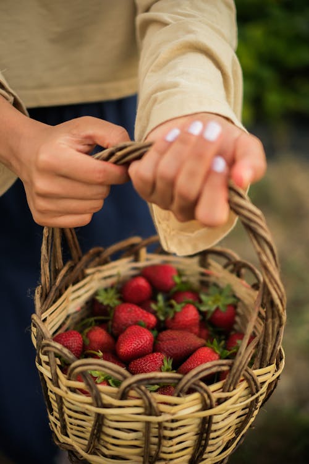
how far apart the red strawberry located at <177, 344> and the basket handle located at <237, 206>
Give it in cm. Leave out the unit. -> 16.6
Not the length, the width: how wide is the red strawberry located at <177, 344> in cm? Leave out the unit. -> 2.8
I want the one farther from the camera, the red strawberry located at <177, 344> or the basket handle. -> red strawberry
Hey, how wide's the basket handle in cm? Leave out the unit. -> 17.6
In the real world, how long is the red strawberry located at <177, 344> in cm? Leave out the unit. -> 4.2
